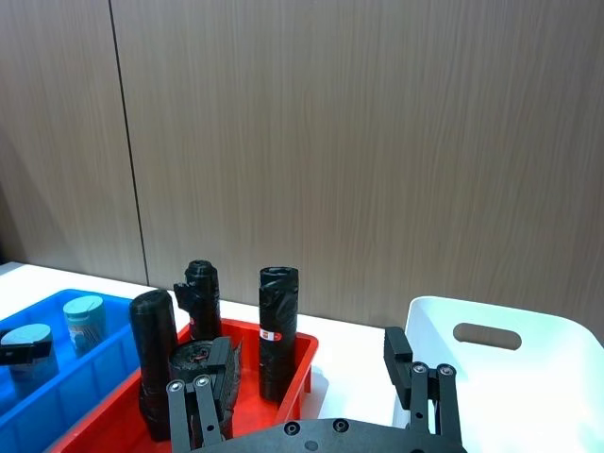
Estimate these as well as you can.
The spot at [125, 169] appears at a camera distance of 67.7 cm.
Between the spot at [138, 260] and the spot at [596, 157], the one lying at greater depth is the spot at [138, 260].
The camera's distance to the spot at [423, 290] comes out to 57.3 cm.
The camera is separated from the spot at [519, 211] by 49.6 cm.
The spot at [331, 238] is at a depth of 59.5 cm.
